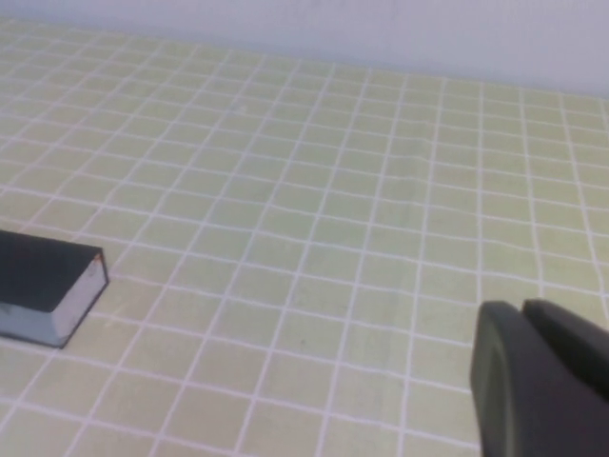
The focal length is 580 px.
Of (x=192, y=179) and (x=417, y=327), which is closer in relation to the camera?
(x=417, y=327)

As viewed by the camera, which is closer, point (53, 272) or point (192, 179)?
point (53, 272)

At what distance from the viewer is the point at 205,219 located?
52.0 centimetres

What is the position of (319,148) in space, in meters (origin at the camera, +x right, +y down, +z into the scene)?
(0.018, -0.098, 0.612)

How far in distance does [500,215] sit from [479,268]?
0.079 meters

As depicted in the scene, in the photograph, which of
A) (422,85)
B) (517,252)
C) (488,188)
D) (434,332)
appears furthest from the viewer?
(422,85)

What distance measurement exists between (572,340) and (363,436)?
0.283m

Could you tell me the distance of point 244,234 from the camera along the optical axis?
0.505m

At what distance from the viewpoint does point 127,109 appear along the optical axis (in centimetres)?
67.2

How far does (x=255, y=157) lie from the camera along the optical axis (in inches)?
23.55

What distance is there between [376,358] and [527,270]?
16.0cm

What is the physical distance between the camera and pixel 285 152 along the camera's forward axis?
1.985 ft

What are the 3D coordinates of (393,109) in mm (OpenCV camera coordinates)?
(106, -153, 676)

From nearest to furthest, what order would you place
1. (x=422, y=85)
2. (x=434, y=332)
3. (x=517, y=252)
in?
(x=434, y=332), (x=517, y=252), (x=422, y=85)

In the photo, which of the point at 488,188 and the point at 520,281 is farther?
the point at 488,188

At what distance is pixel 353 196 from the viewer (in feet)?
1.797

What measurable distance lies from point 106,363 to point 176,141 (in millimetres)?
291

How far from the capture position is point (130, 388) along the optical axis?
38.5 centimetres

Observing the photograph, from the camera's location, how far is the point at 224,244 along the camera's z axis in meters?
0.495

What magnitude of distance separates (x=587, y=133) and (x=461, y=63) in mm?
178

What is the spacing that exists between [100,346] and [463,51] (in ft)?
1.818

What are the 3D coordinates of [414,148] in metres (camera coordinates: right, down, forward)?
(0.119, -0.099, 0.614)

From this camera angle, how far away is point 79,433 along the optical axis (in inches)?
14.20
